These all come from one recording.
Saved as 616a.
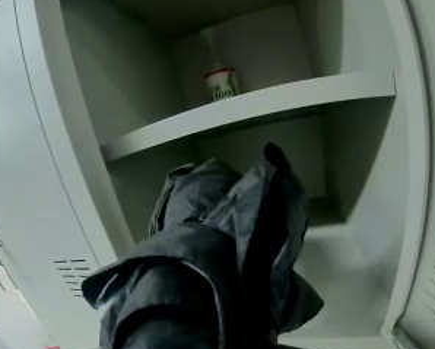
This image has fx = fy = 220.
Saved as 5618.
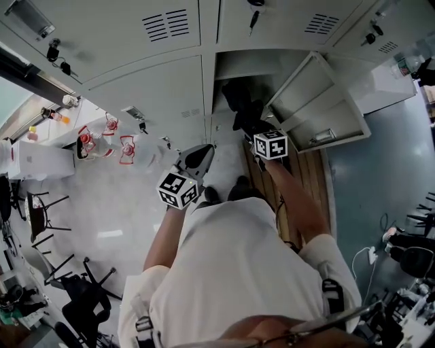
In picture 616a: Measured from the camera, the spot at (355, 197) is 30.3 centimetres away.
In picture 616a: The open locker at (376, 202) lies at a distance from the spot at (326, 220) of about 16.3 centimetres.
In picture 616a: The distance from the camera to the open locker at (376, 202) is 23.3 centimetres.
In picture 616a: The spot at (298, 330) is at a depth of 16.9 centimetres.
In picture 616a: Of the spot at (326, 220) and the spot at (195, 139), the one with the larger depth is the spot at (195, 139).
